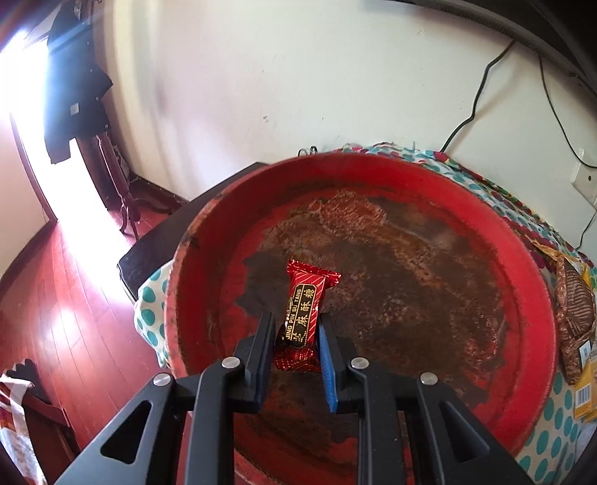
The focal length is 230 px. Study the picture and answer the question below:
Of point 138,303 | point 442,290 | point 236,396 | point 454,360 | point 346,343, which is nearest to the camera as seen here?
point 236,396

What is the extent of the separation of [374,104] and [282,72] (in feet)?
0.769

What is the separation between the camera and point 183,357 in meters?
0.094

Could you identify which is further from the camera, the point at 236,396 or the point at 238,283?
the point at 238,283

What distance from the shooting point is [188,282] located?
5.31 inches

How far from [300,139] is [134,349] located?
92.6 cm

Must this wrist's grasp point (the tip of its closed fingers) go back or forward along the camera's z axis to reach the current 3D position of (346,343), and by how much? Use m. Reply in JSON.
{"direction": "back", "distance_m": 0.037}

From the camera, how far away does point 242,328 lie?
0.478 feet

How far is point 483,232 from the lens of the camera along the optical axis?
0.658 feet

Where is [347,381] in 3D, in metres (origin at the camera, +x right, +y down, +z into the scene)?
(0.019, 0.044, 0.072)

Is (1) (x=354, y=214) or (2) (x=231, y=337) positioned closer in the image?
(2) (x=231, y=337)

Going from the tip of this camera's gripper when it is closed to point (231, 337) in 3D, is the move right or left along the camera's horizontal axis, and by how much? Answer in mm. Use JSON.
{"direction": "left", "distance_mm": 42}

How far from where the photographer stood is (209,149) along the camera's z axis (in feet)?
2.491

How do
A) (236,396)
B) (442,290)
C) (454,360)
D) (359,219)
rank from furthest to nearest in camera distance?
(359,219), (442,290), (454,360), (236,396)

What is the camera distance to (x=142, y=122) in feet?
3.086

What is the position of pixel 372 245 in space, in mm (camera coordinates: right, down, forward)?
(70, -11, 198)

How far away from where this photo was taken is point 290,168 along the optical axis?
0.756ft

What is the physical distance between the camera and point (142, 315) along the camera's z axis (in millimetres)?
266

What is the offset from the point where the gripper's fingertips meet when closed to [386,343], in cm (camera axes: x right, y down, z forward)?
(6.1, 2.2, 0.7)

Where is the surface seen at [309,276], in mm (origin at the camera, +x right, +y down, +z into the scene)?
(8, 11, 135)

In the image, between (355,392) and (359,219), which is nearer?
(355,392)

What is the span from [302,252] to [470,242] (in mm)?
190

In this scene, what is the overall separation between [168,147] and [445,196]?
1177mm

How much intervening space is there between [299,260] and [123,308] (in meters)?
1.012

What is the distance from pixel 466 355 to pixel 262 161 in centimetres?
67.9

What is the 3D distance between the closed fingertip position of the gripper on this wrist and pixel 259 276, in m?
0.056

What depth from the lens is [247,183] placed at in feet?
0.660
